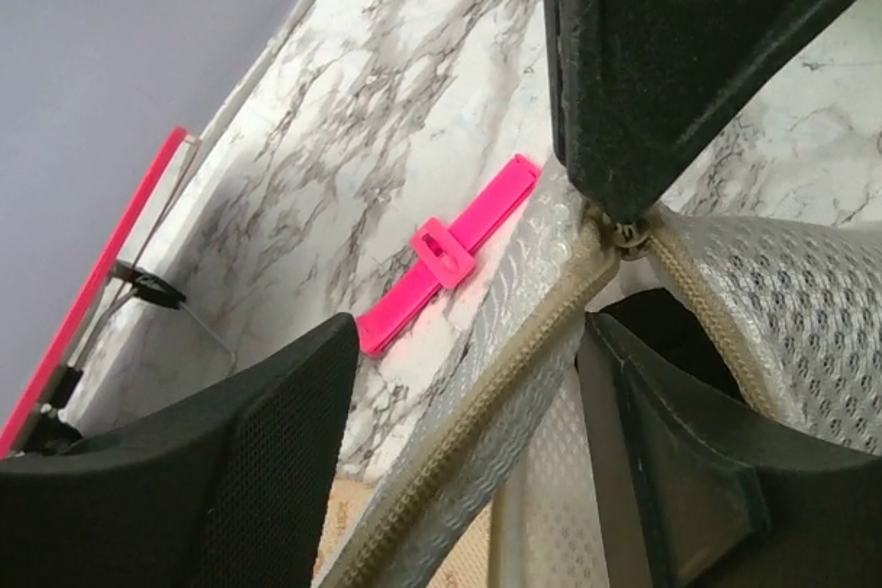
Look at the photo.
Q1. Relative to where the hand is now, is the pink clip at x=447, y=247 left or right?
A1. Hmm, left.

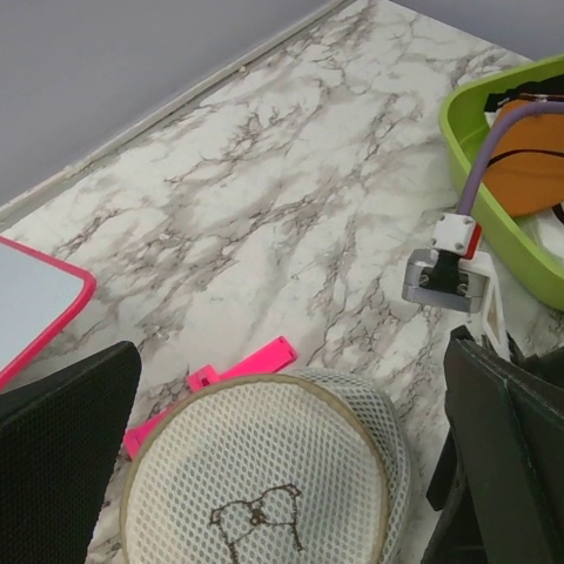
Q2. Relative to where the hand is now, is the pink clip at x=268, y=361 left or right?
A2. Hmm, left.

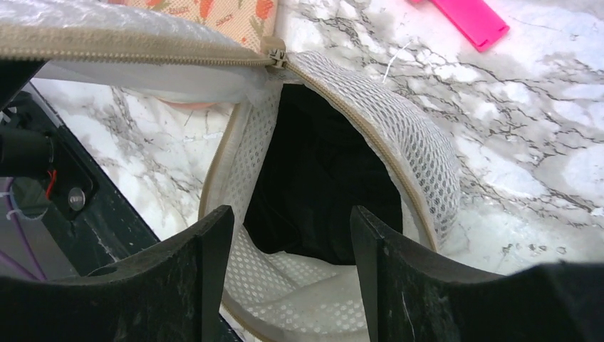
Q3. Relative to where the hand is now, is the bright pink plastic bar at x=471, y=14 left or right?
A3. Hmm, right.

